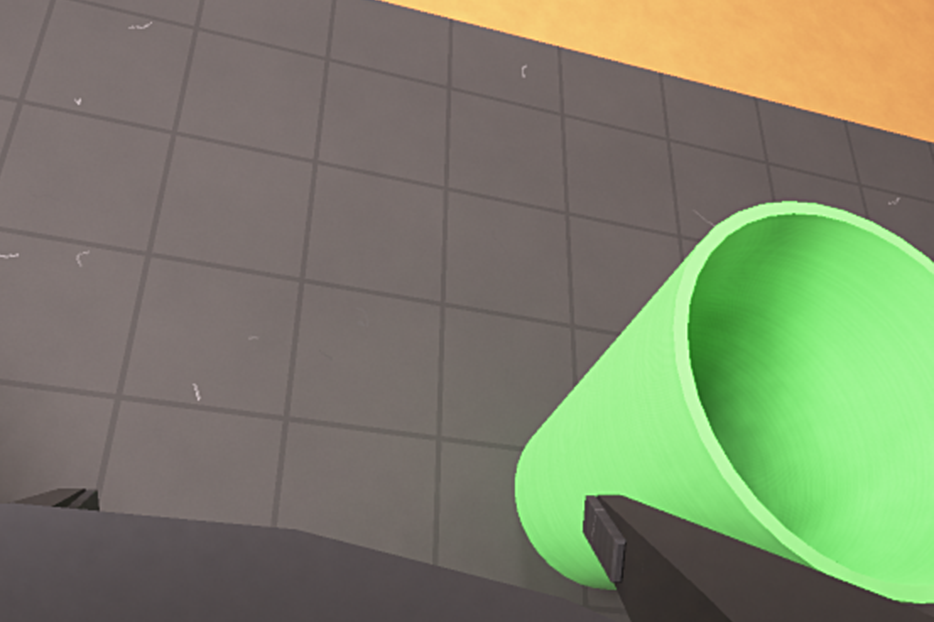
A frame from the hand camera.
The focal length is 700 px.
[request] How far am I from the cup at pixel (776, 398), measured at the fingertips?
[reply] That's about 145 mm.
[request] What's the left-right separation from the fingertips to the spot at (438, 161)?
[reply] 25 mm to the right or so.
[request] Could you tell me the side and height adjustment to line the gripper up with the spot at (841, 281)?
[reply] Go 118 mm to the right and 34 mm up.
[request] Based on the hand-eye camera, up or down to aim at the spot at (438, 161)?
[reply] Up, in its own frame.
[request] By how much should the gripper move forward to bring its tips level with the spot at (438, 161)?
[reply] About 176 mm, forward only.
